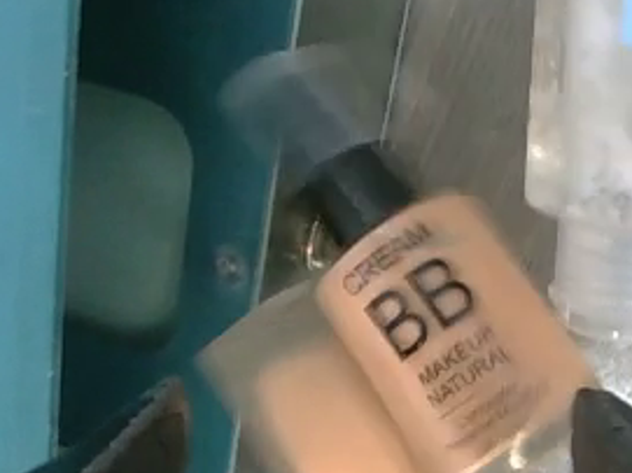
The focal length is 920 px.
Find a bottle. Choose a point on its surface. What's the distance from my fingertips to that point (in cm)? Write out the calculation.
Where the fingertips would meet: at (389, 397), depth ≈ 14.9 cm
Bottle: at (479, 371), depth ≈ 17.2 cm
Forward = object depth - fingertip depth = 17.2 - 14.9 = 2.3 cm
Right of the fingertips ≈ 1.6 cm
Down from the fingertips ≈ -0.2 cm
Total distance = √(forward² + right² + down²) = √(2.3² + 1.6² + (-0.2)²) = 2.8 cm
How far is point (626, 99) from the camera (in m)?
0.15
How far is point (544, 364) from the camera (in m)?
0.17
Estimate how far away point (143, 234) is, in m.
0.23
